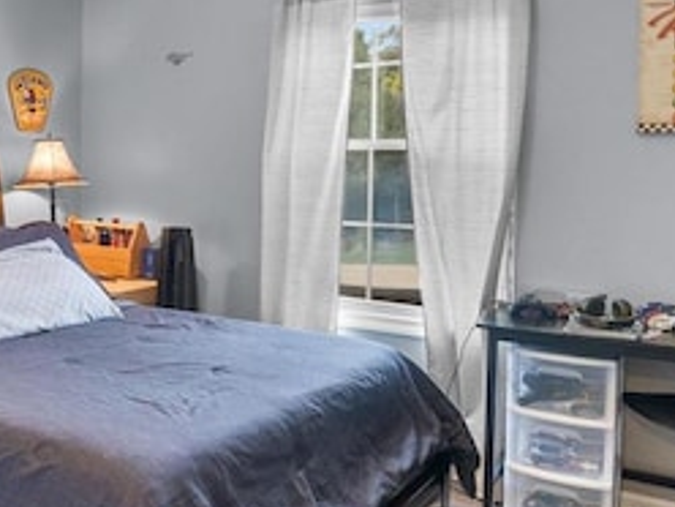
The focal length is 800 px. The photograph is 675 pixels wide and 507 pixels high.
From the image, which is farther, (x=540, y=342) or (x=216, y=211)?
(x=216, y=211)

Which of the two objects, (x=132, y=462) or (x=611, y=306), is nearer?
(x=132, y=462)

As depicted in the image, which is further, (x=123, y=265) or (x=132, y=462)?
(x=123, y=265)

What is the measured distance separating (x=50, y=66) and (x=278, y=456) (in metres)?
3.10

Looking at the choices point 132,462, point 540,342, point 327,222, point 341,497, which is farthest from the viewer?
point 327,222

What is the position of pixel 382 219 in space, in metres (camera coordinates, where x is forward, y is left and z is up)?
(4.03, -0.19, 0.18)

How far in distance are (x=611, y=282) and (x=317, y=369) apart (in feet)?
5.20

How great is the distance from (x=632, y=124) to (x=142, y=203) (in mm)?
2422

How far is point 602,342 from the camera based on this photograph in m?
3.11

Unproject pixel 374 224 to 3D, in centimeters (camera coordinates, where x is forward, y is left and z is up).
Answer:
(405, -15, 15)

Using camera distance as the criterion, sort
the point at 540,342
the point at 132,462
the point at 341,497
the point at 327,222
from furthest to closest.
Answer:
the point at 327,222
the point at 540,342
the point at 341,497
the point at 132,462

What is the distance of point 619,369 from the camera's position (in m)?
3.18

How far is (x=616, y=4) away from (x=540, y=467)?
71.7 inches

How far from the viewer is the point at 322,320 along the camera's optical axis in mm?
3972

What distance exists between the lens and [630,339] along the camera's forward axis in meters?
3.11

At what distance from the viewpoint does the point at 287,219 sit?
13.1 feet

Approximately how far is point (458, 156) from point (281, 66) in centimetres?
95

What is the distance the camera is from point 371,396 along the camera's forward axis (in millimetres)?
2508

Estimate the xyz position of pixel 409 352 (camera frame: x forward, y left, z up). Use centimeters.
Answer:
(405, -30, -45)

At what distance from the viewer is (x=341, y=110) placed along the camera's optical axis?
386 centimetres

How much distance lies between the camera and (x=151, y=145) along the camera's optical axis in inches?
172

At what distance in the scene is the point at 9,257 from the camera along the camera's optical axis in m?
2.90

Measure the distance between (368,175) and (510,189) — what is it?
0.69 meters
